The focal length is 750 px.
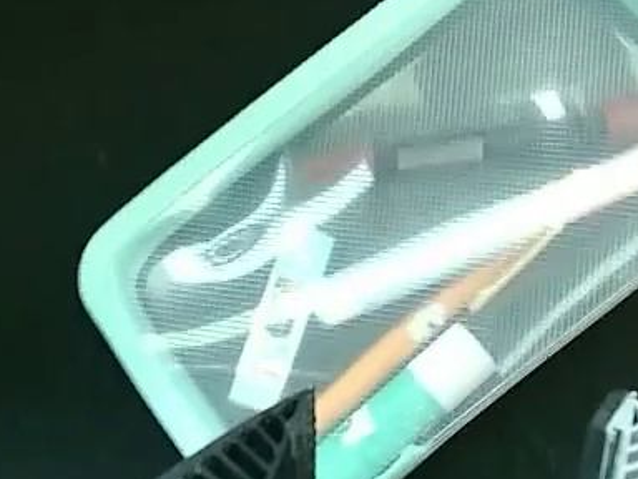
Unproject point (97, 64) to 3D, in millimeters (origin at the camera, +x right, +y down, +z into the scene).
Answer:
(-85, -67, 309)

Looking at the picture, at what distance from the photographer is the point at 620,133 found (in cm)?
25.4

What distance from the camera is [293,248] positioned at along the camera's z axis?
0.271 m

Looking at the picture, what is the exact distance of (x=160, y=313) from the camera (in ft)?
0.910

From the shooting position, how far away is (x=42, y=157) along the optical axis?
30.6cm

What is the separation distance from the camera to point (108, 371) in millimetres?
285

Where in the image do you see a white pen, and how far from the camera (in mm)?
[519, 220], 256 mm

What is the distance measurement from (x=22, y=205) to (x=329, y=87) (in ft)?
0.419

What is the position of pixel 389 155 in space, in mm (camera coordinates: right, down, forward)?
(25, -30, 271)

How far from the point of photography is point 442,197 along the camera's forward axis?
0.263 meters

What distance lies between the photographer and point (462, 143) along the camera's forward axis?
0.266 m

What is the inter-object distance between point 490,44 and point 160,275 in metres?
0.145

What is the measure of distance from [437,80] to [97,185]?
0.442 ft

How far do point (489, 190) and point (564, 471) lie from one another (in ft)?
0.328

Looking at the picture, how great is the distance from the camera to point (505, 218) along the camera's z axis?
257mm

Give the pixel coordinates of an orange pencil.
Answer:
[402, 343]

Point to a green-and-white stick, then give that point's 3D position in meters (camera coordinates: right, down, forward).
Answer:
(412, 396), at (0.030, 0.051, 0.240)
